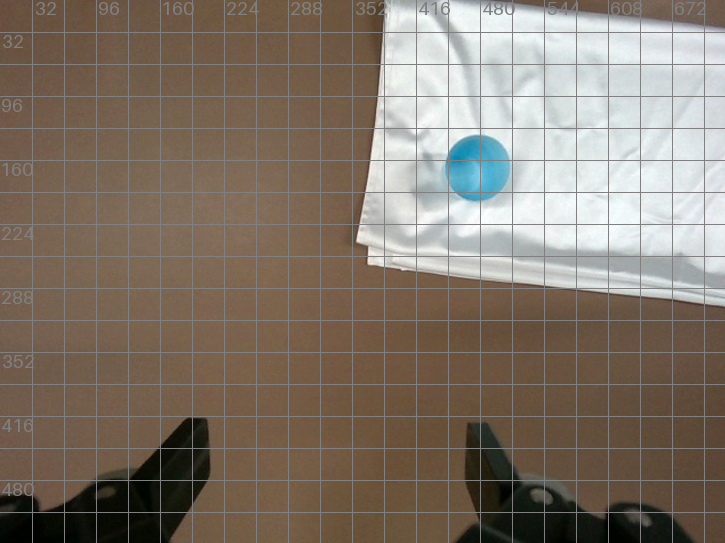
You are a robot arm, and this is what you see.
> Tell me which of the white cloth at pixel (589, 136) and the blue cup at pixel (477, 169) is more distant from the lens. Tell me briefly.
It would be the white cloth.
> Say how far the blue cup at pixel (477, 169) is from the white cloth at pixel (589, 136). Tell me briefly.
19.3cm
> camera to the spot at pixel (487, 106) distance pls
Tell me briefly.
Looks like 56.7cm.
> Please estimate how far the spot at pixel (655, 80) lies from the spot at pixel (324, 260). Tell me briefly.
I get 49.1cm.
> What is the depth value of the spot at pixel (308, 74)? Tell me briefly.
Somewhere near 56.4cm.
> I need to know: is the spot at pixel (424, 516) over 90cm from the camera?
no
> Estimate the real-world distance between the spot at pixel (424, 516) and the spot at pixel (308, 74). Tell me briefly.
Looks like 63.3cm.
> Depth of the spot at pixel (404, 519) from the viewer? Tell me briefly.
Roughly 63.2cm.
